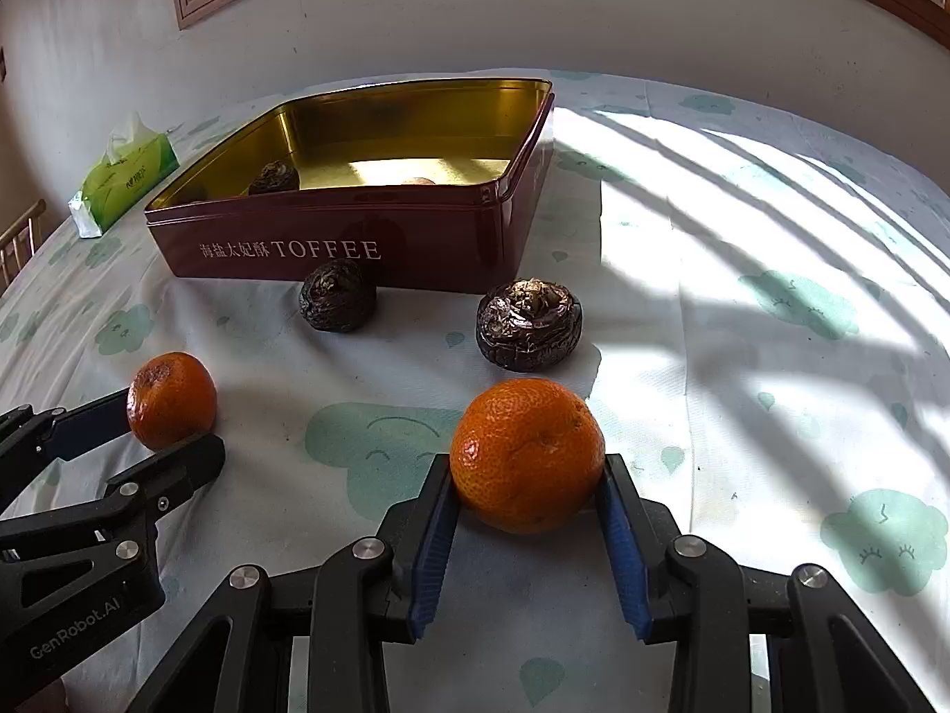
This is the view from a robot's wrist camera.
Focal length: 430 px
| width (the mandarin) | 3.9 cm |
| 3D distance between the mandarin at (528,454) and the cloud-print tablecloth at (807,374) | 12.9 cm |
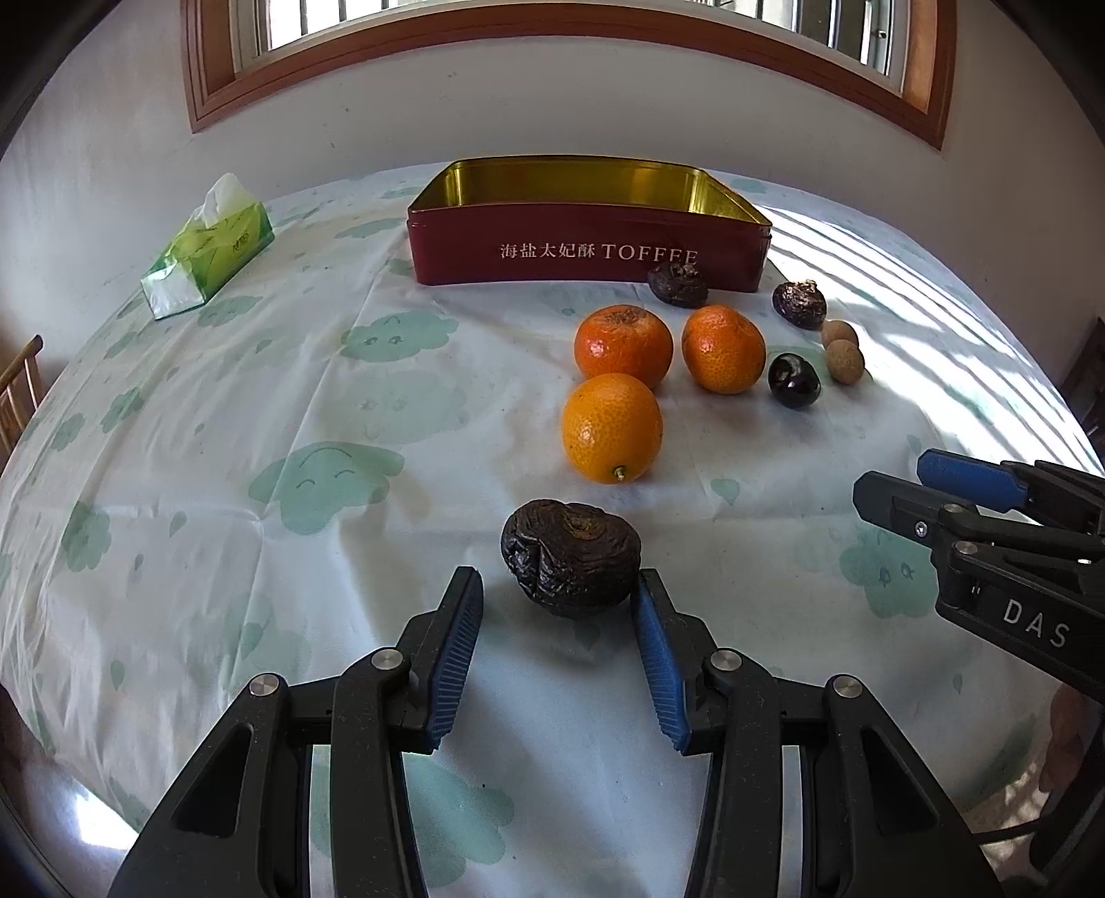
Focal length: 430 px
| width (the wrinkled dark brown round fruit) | 3.7 cm |
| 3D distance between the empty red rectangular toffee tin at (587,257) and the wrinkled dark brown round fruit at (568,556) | 19.6 cm |
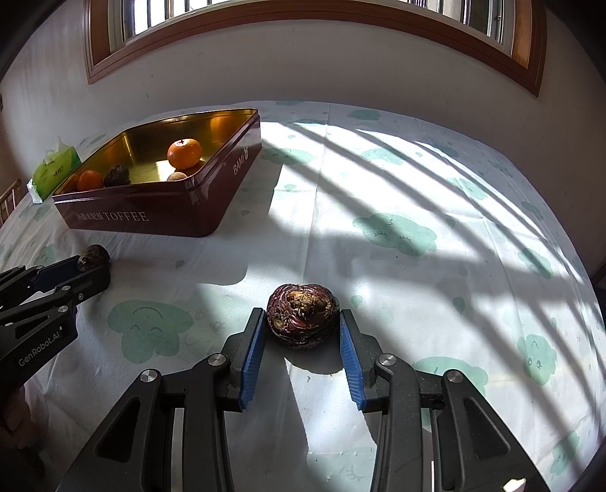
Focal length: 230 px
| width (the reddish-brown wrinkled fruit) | 3.5 cm |
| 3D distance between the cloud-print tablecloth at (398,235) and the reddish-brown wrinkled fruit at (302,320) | 11.1 cm |
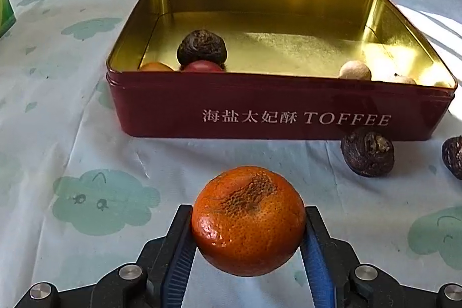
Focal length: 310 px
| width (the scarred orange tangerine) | 4.0 cm |
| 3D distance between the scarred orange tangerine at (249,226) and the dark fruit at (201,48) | 16.3 cm |
